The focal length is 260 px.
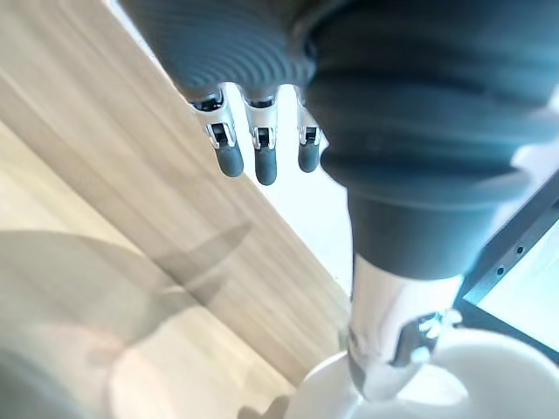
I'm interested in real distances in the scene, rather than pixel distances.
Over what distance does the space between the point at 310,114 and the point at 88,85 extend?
10.6cm

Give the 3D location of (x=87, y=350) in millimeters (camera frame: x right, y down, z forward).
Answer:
(-64, 42, 84)

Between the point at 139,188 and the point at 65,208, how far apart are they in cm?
2.8

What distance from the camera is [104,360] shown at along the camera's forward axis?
0.086m

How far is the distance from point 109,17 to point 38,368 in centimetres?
13.2

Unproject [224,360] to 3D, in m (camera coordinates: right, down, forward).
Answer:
(-0.031, 0.071, 0.130)

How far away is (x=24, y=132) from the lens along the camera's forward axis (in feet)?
0.349

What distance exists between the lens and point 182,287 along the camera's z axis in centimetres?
13.6

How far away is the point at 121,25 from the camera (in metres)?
0.112

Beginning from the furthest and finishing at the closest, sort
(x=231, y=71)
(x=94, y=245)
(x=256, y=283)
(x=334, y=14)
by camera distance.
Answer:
(x=256, y=283)
(x=94, y=245)
(x=231, y=71)
(x=334, y=14)

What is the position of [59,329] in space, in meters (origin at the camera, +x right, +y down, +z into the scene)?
(-0.070, 0.035, 0.081)

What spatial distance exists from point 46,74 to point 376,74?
0.434ft

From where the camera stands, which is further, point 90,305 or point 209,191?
point 209,191

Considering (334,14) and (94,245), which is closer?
(334,14)

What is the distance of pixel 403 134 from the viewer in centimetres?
4.8

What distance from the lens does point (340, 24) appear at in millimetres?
48

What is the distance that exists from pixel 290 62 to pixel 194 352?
0.120 meters

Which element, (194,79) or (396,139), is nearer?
(396,139)

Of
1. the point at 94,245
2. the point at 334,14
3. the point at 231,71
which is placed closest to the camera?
the point at 334,14

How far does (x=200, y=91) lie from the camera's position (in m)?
0.091

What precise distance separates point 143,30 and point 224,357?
5.30 inches

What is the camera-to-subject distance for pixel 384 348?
0.249ft

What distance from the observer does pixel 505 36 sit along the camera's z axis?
0.123ft
